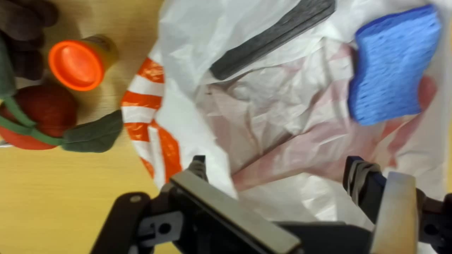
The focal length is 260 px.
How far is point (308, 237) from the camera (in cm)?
8.8
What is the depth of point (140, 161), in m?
0.404
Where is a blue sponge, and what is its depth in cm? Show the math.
Location: (393, 67)
Edges: (356, 60), (426, 68)
Size in pixels = √((426 − 356)² + (68 − 60)²) = 70 px
Actual size ≈ 7.1 cm
Depth = focal length × actual size / size in pixels = 260 × 7.1 / 70 = 26.4 cm
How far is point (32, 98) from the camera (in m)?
0.297
